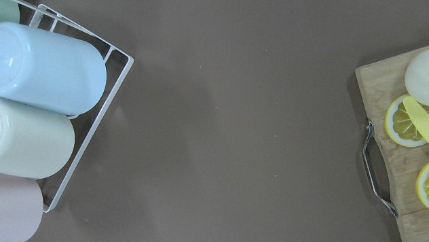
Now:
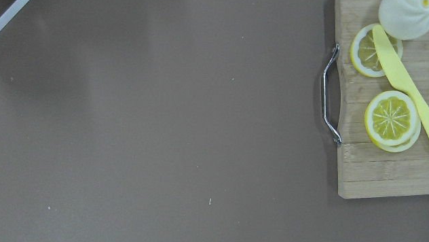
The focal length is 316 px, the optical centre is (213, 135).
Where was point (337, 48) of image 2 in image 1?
[370, 126]
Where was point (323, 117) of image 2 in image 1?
[373, 193]
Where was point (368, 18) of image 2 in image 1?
[396, 90]
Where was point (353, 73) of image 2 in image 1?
[393, 147]
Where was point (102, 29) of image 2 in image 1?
[150, 161]
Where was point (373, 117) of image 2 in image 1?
[425, 189]
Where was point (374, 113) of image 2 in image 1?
[425, 185]
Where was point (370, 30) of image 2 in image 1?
[400, 103]
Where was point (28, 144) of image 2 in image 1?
out of view
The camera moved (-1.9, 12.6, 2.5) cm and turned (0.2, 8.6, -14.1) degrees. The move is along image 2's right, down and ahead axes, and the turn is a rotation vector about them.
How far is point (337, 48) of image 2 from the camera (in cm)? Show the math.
Same point in image 1: (370, 126)
Lens distortion: small
With the camera's turn undone = (370, 126) rotated by (-0.2, -8.6, 14.1) degrees = (313, 158)
Parallax in y = 158 − 48 = 110 px
Pixels from centre = 158 − 135 = 23 px
Depth = (focal length × move down − pixels from centre × move ahead) ÷ parallax = (316 × 12.6 − 23 × 2.5) ÷ 110 = (3981.6 − 57.5) ÷ 110 = 3924.1 ÷ 110 = 35.7 cm
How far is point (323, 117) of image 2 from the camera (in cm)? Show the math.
Same point in image 1: (373, 193)
Lens distortion: small
With the camera's turn undone = (373, 193) rotated by (-0.2, -8.6, 14.1) degrees = (300, 220)
Parallax in y = 220 − 117 = 103 px
Pixels from centre = 220 − 135 = 85 px
Depth = (focal length × move down − pixels from centre × move ahead) ÷ parallax = (316 × 12.6 − 85 × 2.5) ÷ 103 = (3981.6 − 212.5) ÷ 103 = 3769.1 ÷ 103 = 36.6 cm
